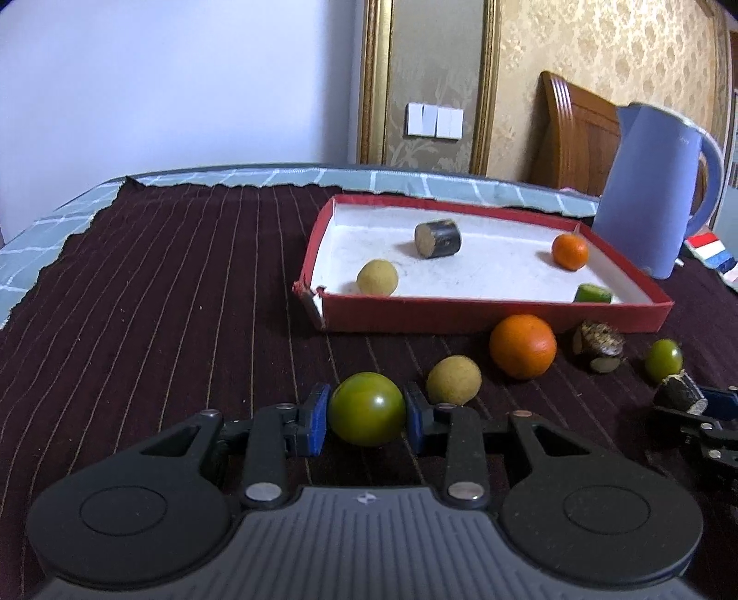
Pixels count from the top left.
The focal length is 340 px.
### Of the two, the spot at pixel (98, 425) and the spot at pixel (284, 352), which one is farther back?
Probably the spot at pixel (284, 352).

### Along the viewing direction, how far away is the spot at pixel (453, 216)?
Somewhere near 36.8 cm.

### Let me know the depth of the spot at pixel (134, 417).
I'd say 15.2 cm.

